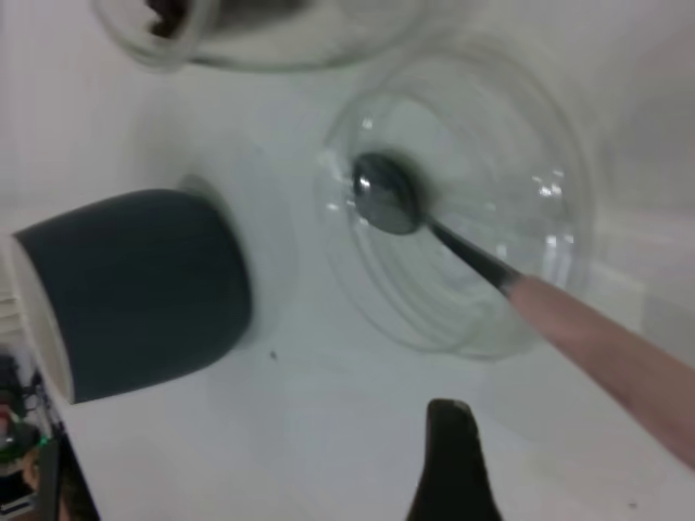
depth of the spot at pixel (276, 194)
Answer in a sentence.
The spot at pixel (276, 194) lies at roughly 27.4 centimetres from the camera.
Looking at this photo, what's the depth of the spot at pixel (628, 436)? Answer in a sentence.
The spot at pixel (628, 436) lies at roughly 17.2 centimetres from the camera.
I want to know how far the spot at pixel (649, 289) is from the camera. Answer in a sentence.
The camera's distance to the spot at pixel (649, 289) comes out to 15.5 centimetres.
Find the distance between the spot at pixel (690, 129) and the camera. Answer in a sentence.
Along the camera's viewing axis, the spot at pixel (690, 129) is 13.7 centimetres out.
Quick one: depth of the spot at pixel (151, 484)? Answer in a sentence.
Relative to the camera, the spot at pixel (151, 484) sits at a depth of 59.8 centimetres.
Compared with the spot at pixel (45, 496), is the spot at pixel (687, 231) closer to the camera?
Yes
Distance, the spot at pixel (649, 289) to the spot at pixel (687, 231)? Answer in a sentence.
The 3D distance between the spot at pixel (649, 289) and the spot at pixel (687, 231) comes to 1.7 centimetres.
